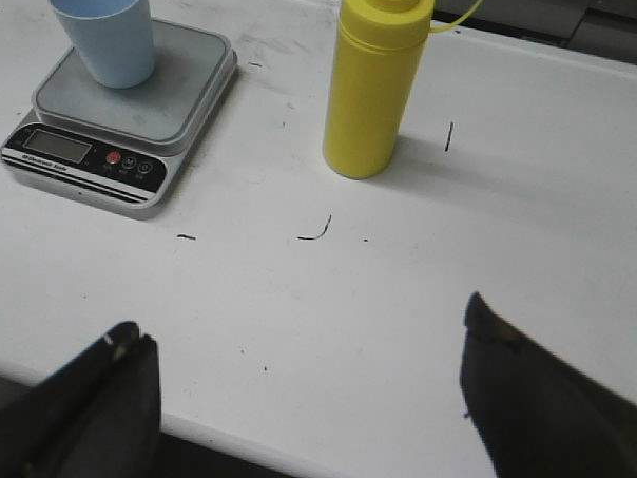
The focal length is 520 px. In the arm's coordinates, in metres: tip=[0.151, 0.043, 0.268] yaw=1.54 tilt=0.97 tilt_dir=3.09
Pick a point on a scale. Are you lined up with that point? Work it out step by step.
Scale: at (94, 145)
Going straight down, the gripper lands: below the picture
Gap right in the picture ~ -0.172 m
Gap up in the picture ~ 0.263 m
Picture right, in the arm's axes = (cos(yaw), sin(yaw)) = (cos(1.54), sin(1.54)) = (0.031, 1.000)
Picture up, in the arm's axes = (-sin(yaw), cos(yaw)) = (-1.000, 0.031)
Move = gap right * picture right + gap up * picture up = -0.172 * (0.031, 1.000) + 0.263 * (-1.000, 0.031) = (-0.268, -0.164) m
Target = tip + move = (0.151, 0.043) + (-0.268, -0.164) = (-0.117, -0.121) m
Length of the move = sqrt((-0.268)**2 + (-0.164)**2) = 0.314 m
Lined up (within 0.02 m)? 0.314 >= 0.02, so no
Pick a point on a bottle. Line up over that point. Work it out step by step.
Bottle: at (387, 5)
Going straight down, the gripper lands: below the picture
Gap right in the picture ~ 0.056 m
Gap up in the picture ~ 0.254 m
Picture right, in the arm's axes = (cos(yaw), sin(yaw)) = (cos(1.54), sin(1.54)) = (0.031, 1.000)
Picture up, in the arm's axes = (-sin(yaw), cos(yaw)) = (-1.000, 0.031)
Move = gap right * picture right + gap up * picture up = 0.056 * (0.031, 1.000) + 0.254 * (-1.000, 0.031) = (-0.252, 0.064) m
Target = tip + move = (0.151, 0.043) + (-0.252, 0.064) = (-0.101, 0.107) m
Length of the move = sqrt((-0.252)**2 + 0.064**2) = 0.260 m
Already lined up (within 0.02 m)? 0.260 >= 0.02, so no
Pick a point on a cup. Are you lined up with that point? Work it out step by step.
Cup: at (101, 7)
Going straight down, the gripper lands: below the picture
Gap right in the picture ~ -0.163 m
Gap up in the picture ~ 0.353 m
Picture right, in the arm's axes = (cos(yaw), sin(yaw)) = (cos(1.54), sin(1.54)) = (0.031, 1.000)
Picture up, in the arm's axes = (-sin(yaw), cos(yaw)) = (-1.000, 0.031)
Move = gap right * picture right + gap up * picture up = -0.163 * (0.031, 1.000) + 0.353 * (-1.000, 0.031) = (-0.358, -0.152) m
Target = tip + move = (0.151, 0.043) + (-0.358, -0.152) = (-0.207, -0.109) m
Length of the move = sqrt((-0.358)**2 + (-0.152)**2) = 0.389 m
Lined up (within 0.02 m)? 0.389 >= 0.02, so no
